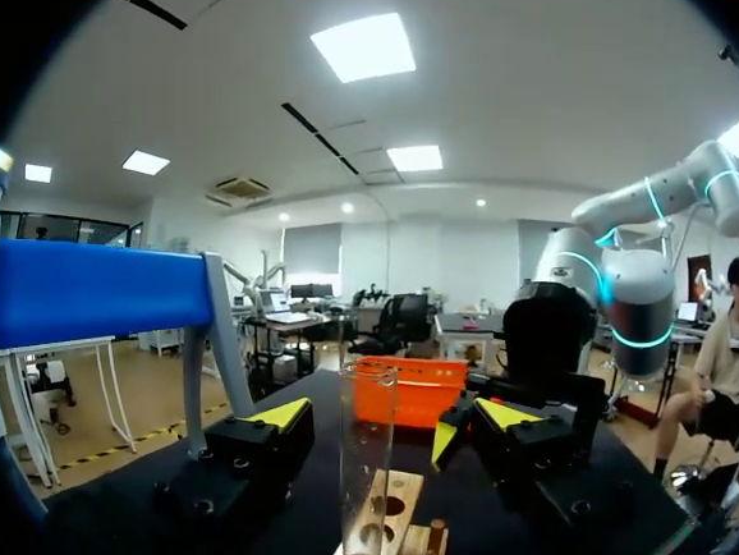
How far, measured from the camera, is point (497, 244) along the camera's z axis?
4878mm

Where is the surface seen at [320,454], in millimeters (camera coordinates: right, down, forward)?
(-75, 247, 321)

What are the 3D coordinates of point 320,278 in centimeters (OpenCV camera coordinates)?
(-108.7, 0.7, 595.1)

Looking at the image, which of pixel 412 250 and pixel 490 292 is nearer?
pixel 490 292

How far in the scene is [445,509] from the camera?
20.4 cm

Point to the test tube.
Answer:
(367,487)

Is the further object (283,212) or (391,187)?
(283,212)

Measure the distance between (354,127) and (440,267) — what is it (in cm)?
335.6

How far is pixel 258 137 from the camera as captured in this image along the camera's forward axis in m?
2.499

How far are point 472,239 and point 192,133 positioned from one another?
4891 mm

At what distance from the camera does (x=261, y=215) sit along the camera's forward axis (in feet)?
16.587

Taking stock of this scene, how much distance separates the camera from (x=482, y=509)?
19.3 cm

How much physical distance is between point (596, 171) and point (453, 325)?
9.706 ft

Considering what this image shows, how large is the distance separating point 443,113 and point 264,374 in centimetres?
284.7

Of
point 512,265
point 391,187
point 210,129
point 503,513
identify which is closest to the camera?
point 503,513

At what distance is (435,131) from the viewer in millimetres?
2452

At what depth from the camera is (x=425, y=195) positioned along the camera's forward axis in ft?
13.497

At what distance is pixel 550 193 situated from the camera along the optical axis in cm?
330.5
